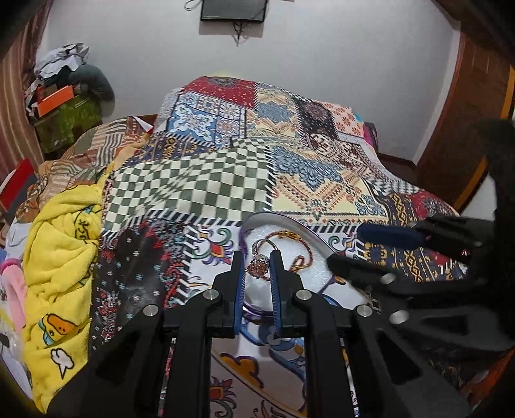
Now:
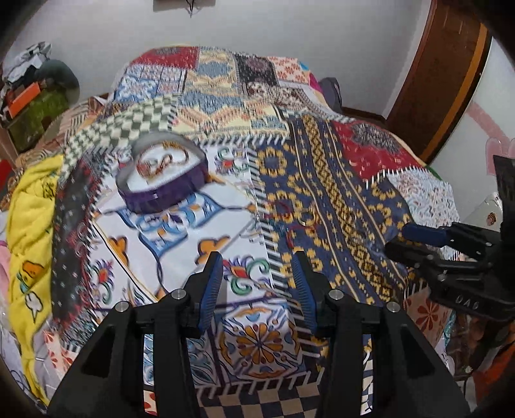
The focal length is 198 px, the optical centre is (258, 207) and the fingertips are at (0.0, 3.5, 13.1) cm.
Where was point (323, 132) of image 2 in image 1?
[409, 215]
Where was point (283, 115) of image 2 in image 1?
[374, 192]
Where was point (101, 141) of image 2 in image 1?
[177, 204]
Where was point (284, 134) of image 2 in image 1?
[385, 221]
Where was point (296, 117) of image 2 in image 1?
[384, 195]
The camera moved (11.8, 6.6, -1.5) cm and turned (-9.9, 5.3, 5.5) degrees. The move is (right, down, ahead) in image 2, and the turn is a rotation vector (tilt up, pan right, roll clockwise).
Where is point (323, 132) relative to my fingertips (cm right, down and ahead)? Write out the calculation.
Match in image 1: (409, 215)
Lens distortion: too large to triangulate
Depth by eye ≈ 29.4 cm
Right of the camera ≈ 10.7 cm
Down from the camera ≈ -12.2 cm
From the fingertips = (right, down, depth) - fingertips = (10.7, -12.2, 29.4) - (0.0, 3.5, 13.1) = (10.7, -15.7, 16.3) cm
Between the fingers? no
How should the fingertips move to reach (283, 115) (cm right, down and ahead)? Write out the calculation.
Match in image 1: (374, 192)
Lens distortion: too large to triangulate
Depth by eye ≈ 31.2 cm
Right of the camera ≈ 4.3 cm
Down from the camera ≈ -15.8 cm
From the fingertips = (right, down, depth) - fingertips = (4.3, -15.8, 31.2) - (0.0, 3.5, 13.1) = (4.3, -19.3, 18.1) cm
Between the fingers? no
